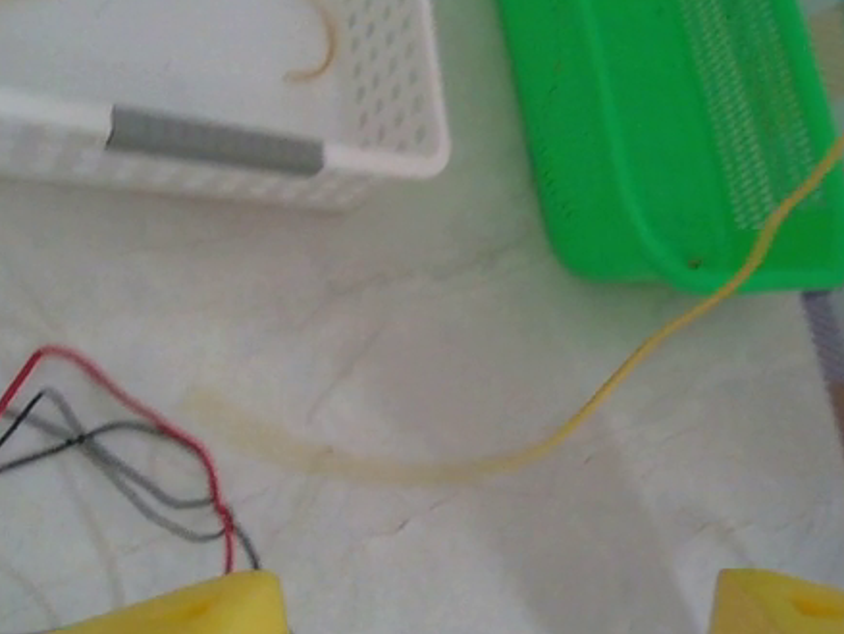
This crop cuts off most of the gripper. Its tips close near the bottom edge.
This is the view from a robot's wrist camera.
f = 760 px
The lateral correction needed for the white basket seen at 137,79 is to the left.
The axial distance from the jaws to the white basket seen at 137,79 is 0.294 meters.
